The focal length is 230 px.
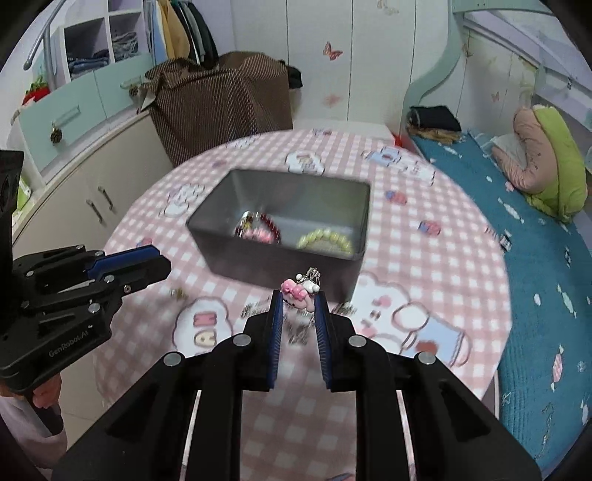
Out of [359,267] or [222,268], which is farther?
[222,268]

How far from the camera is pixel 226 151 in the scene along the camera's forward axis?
419 millimetres

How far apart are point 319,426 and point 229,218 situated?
0.712 ft

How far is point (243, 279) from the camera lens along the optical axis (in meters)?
0.208

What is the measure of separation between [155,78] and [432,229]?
44.25 inches

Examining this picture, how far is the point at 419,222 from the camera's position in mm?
256

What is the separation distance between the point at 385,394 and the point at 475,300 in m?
0.206

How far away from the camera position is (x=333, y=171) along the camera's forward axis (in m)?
0.338

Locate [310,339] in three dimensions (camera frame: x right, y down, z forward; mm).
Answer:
(11, 80, 173)

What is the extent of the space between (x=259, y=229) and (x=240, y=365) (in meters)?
0.201

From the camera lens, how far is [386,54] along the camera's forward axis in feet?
3.203

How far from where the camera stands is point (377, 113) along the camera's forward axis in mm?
1289

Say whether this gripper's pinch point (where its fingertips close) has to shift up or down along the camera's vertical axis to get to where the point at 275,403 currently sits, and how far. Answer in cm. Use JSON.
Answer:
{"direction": "down", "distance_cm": 8.5}

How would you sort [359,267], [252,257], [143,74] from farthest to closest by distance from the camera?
[143,74]
[252,257]
[359,267]

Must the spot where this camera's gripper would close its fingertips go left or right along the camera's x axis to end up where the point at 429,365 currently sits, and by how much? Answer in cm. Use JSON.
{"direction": "right", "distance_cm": 4.2}

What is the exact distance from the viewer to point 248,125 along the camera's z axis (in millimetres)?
766

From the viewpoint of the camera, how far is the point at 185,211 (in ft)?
0.973

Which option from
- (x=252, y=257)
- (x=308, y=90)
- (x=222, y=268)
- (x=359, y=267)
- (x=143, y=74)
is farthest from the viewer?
(x=308, y=90)

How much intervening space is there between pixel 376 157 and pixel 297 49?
124.4 centimetres

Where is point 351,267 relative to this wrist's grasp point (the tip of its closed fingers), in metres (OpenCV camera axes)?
(0.036, -0.018, 0.022)

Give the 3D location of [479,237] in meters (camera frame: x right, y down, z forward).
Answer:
(0.243, -0.003, 0.231)

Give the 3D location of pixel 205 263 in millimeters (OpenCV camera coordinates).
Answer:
(-97, 25, 232)

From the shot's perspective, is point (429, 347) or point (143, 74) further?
point (143, 74)

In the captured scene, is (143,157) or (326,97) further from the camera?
(326,97)

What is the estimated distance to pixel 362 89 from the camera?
46.99 inches

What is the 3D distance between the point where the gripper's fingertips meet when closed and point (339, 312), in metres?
0.074

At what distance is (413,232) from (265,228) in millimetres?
173
